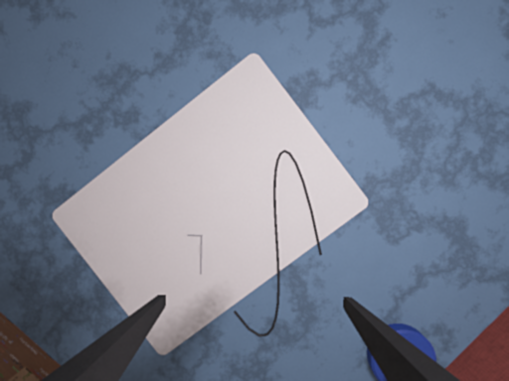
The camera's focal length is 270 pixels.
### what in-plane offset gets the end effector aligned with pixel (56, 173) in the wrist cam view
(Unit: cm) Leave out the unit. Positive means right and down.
[-29.6, -7.6]

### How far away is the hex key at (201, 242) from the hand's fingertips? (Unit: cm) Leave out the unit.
27.7

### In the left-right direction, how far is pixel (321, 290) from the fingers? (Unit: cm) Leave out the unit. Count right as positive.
9.7

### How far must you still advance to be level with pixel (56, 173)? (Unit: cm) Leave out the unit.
27.1

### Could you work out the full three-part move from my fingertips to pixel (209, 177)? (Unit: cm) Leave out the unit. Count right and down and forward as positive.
[-6.7, -7.0, 26.3]

